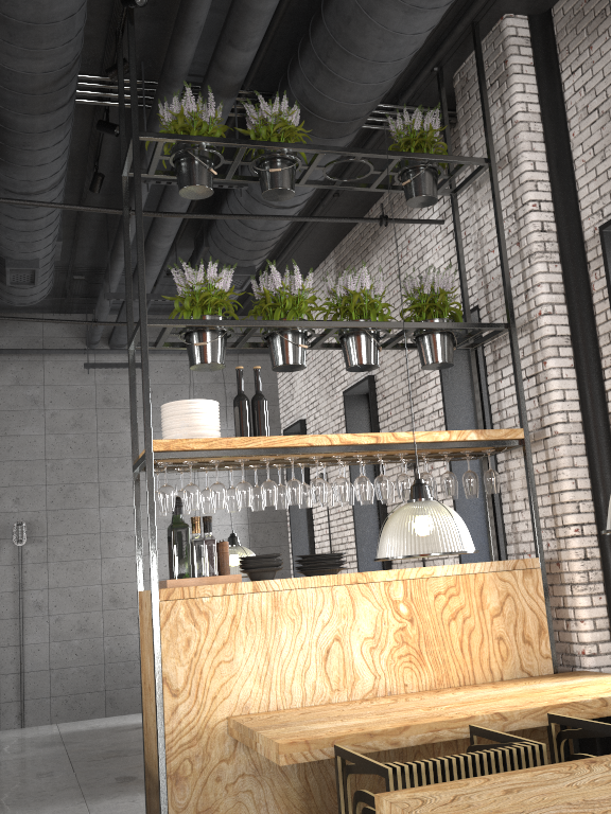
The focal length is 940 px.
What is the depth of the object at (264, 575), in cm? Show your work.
Opposite edges: (242, 572), (281, 569)
Physical size: about 22.5 cm
Size in the image = sqrt((281 - 242)^2 + (572 - 569)^2) = 39 px
Depth = focal length * physical size / size in the image = 940 * 22.5 / 39 = 542.3 cm
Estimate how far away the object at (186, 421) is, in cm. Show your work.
Opposite edges: (161, 422), (219, 422)
Physical size: about 33.7 cm
Size in the image = 219 - 161 = 58 px
Depth = focal length * physical size / size in the image = 940 * 33.7 / 58 = 546.2 cm
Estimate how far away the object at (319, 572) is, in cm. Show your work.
Opposite edges: (298, 572), (342, 571)
Physical size: about 26.2 cm
Size in the image = sqrt((342 - 298)^2 + (572 - 571)^2) = 44 px
Depth = focal length * physical size / size in the image = 940 * 26.2 / 44 = 559.7 cm
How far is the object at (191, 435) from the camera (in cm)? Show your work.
Opposite edges: (162, 435), (220, 435)
Physical size: about 33.6 cm
Size in the image = 220 - 162 = 58 px
Depth = focal length * physical size / size in the image = 940 * 33.6 / 58 = 544.6 cm
